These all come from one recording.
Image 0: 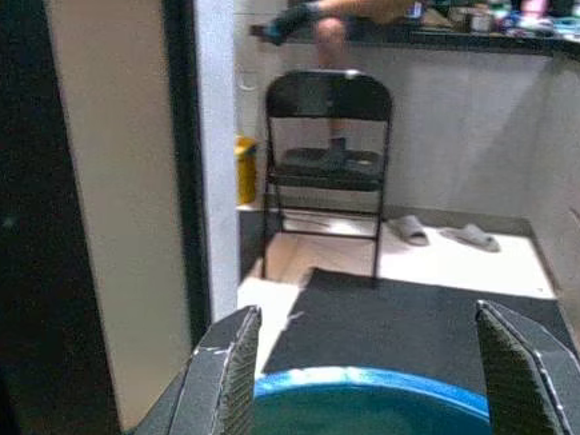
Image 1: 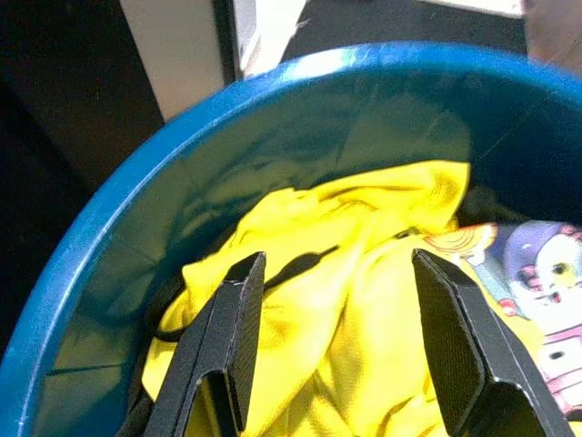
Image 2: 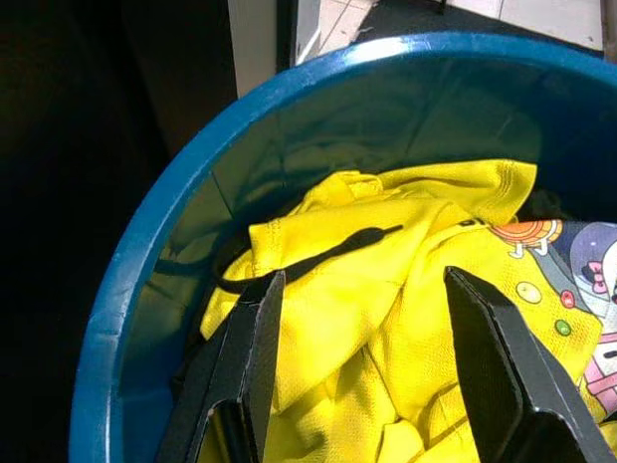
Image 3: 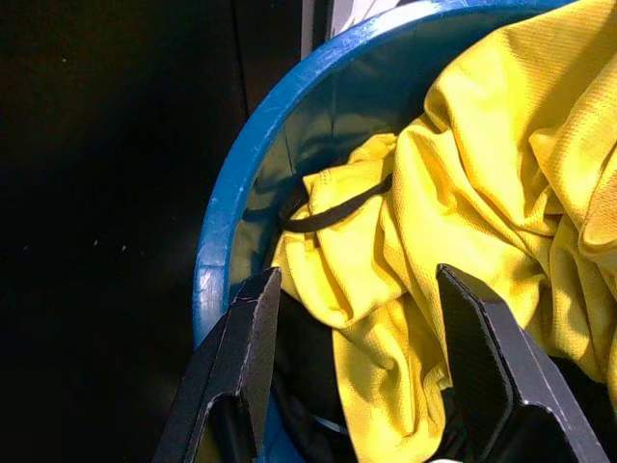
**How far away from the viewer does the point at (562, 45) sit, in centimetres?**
17.9 cm

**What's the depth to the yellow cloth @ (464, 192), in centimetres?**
18.4 cm

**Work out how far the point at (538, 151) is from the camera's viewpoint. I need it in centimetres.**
18.0 cm

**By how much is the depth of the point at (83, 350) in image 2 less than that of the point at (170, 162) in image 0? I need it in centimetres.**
94.8 cm

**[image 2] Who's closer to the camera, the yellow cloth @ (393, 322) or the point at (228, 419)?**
The point at (228, 419)

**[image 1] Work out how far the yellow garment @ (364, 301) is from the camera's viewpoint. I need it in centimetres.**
17.8 cm

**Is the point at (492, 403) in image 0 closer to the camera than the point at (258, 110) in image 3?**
Yes

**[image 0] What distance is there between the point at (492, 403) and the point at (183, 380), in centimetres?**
5.6 cm

